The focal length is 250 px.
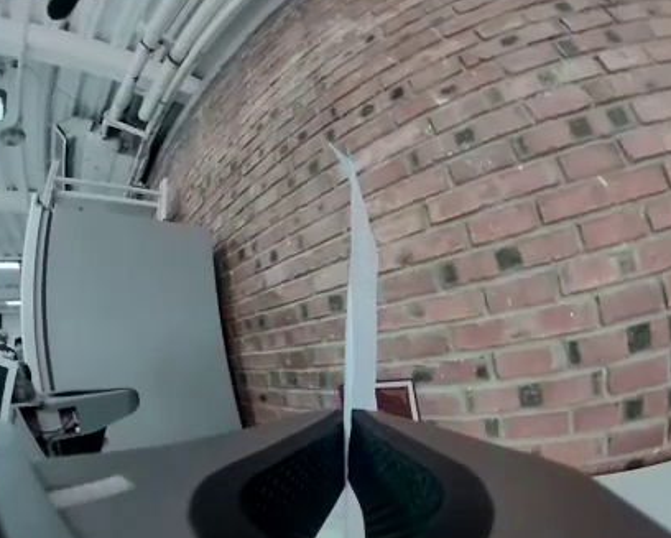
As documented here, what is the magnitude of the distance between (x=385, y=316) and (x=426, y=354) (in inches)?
4.28

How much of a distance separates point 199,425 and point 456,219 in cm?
83.1

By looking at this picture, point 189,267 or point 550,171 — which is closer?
point 550,171

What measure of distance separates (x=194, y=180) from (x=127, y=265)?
69.6 cm

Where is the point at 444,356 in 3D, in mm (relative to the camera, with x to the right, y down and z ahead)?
(196, 155, 404)

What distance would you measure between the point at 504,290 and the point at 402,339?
20.7cm

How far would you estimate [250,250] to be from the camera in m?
0.78

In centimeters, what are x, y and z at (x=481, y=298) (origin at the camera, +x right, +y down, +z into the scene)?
(24.2, 4.7, 37.3)

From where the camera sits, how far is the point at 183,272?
2.322ft

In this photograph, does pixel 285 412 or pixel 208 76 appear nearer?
pixel 285 412

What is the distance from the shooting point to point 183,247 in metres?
0.73

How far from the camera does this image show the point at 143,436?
0.48 metres

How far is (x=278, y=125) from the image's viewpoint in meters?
0.73

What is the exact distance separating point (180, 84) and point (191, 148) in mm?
427

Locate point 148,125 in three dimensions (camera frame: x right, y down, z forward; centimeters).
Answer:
(-122.1, -94.9, 132.0)

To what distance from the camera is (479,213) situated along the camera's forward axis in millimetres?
383

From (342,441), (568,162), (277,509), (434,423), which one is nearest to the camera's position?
(277,509)

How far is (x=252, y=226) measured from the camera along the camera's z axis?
2.548ft

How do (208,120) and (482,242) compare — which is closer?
(482,242)

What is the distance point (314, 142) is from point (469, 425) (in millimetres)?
732

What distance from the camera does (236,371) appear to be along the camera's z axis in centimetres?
82.5

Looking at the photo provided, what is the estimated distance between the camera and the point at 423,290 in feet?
1.43

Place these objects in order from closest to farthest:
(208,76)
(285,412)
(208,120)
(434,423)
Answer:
(434,423), (285,412), (208,120), (208,76)
